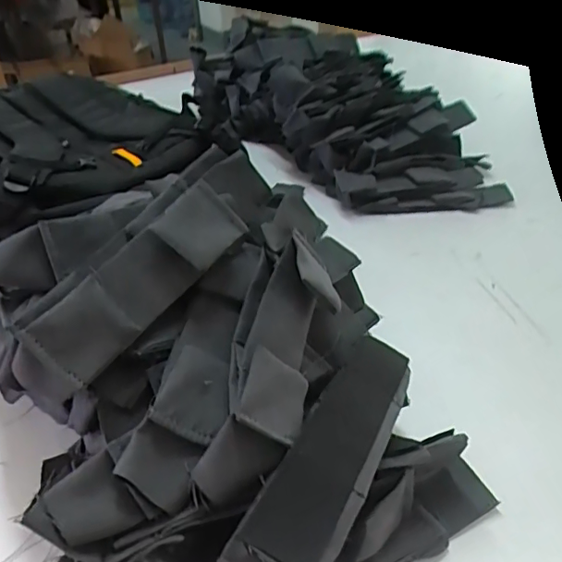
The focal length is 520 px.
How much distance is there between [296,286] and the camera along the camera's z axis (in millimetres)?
353

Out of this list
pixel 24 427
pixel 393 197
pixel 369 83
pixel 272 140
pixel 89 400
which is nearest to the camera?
pixel 89 400

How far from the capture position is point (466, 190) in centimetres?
69.8

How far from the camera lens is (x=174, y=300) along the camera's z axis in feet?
1.095

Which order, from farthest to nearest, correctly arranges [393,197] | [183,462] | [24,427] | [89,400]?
[393,197], [24,427], [89,400], [183,462]

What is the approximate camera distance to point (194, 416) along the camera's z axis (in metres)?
0.291

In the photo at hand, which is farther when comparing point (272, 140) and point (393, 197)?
point (272, 140)

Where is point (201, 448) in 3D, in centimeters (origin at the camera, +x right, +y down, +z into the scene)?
(-4.3, 9.1, 28.6)

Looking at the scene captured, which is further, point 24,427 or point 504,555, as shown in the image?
point 24,427

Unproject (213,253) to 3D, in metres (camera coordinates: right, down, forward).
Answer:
(-0.042, -0.017, 0.326)

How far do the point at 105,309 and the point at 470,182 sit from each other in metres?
0.577

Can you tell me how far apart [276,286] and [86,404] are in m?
0.141

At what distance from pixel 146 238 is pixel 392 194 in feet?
1.381

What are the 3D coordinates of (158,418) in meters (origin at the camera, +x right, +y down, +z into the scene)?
(-0.066, 0.074, 0.282)

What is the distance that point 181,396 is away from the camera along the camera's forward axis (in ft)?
0.961

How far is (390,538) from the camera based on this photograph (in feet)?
1.034

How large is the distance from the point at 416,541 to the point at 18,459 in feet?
0.963

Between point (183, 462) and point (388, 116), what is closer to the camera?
point (183, 462)

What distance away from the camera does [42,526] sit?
263 millimetres

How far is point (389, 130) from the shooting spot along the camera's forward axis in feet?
2.334

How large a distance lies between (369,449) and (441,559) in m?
0.101

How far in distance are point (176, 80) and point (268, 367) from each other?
3.883 feet

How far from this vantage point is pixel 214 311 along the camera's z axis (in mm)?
346
